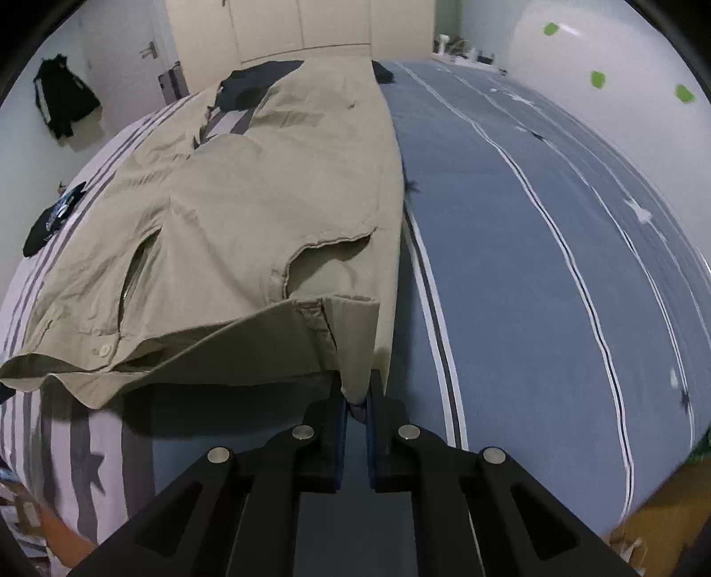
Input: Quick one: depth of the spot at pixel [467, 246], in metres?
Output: 0.205 metres
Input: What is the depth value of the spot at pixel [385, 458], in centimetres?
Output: 6.5 centimetres
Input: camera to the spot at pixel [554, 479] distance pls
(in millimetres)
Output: 110 millimetres
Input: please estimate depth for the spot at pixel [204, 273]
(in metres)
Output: 0.152 metres
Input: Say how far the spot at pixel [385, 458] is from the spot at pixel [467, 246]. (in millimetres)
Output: 185 millimetres
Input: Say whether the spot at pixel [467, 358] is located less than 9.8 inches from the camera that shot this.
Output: Yes
